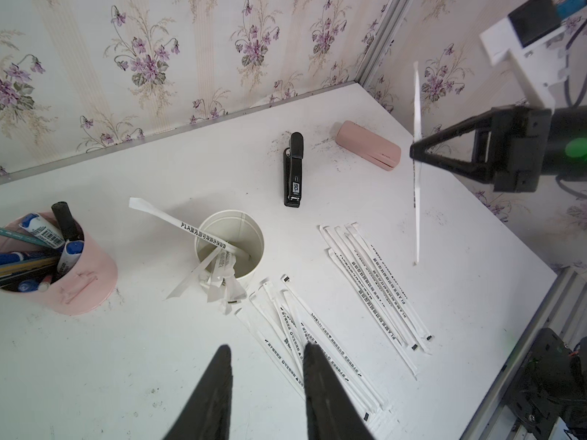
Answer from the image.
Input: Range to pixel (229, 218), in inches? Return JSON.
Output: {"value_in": 14}
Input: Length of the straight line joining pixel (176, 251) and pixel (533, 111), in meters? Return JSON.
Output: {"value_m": 0.46}
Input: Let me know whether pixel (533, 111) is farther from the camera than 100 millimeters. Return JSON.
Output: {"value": true}
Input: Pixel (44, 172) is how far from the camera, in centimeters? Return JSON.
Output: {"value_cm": 41}
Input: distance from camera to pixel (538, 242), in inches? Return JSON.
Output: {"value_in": 27}
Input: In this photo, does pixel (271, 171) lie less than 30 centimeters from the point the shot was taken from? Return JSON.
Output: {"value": false}
